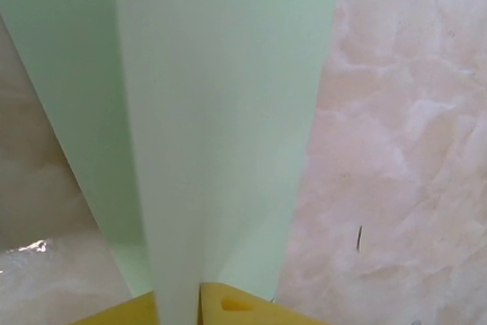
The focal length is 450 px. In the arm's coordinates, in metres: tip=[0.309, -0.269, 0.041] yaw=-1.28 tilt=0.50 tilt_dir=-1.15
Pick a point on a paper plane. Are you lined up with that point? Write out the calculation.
Paper plane: pixel (217, 91)
Spot straight below the gripper: (155, 240)
Offset right in the image ≈ 0.018 m
Offset up in the image ≈ 0.038 m
Image right, in the arm's axes = (cos(yaw), sin(yaw)) = (cos(-1.28), sin(-1.28)) = (0.287, -0.958)
Image up, in the arm's axes = (-sin(yaw), cos(yaw)) = (0.958, 0.287)
Move = offset right × image right + offset up × image up = 0.018 × (0.287, -0.958) + 0.038 × (0.958, 0.287) = (0.042, -0.006) m
New position = tip + move = (0.309, -0.269) + (0.042, -0.006) = (0.351, -0.275) m
Length of the move = √(0.042² + (-0.006)²) = 0.042 m
Lined up (within 0.02 m)? 0.042 ≥ 0.02, so no
